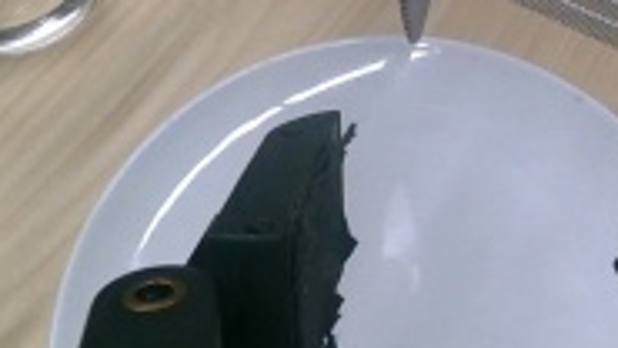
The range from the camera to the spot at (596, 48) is 29 cm.
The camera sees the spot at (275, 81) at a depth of 26 cm.
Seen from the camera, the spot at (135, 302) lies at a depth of 7 cm.
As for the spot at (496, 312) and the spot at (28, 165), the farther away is the spot at (28, 165).
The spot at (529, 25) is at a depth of 29 cm.
